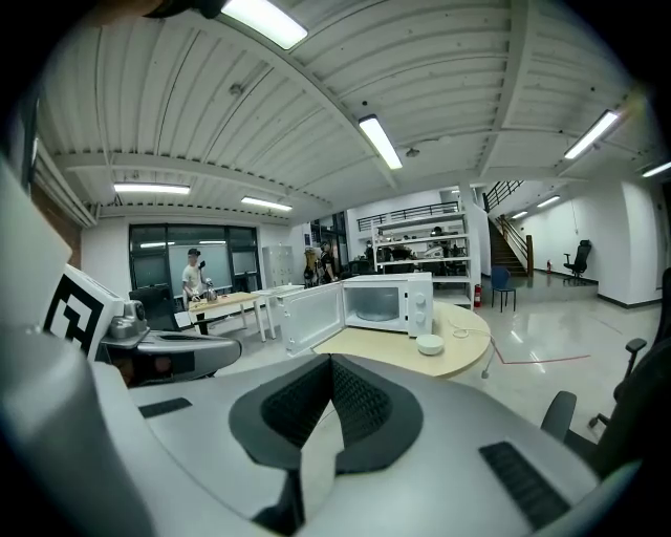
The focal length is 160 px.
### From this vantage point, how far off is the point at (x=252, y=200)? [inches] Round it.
Somewhere near 107 inches.

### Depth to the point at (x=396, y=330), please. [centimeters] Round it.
That's 69 centimeters.

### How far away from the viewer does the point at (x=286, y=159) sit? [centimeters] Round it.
The depth is 221 centimeters.

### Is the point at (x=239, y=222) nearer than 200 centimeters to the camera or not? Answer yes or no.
no

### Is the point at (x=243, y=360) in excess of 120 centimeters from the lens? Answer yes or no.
yes

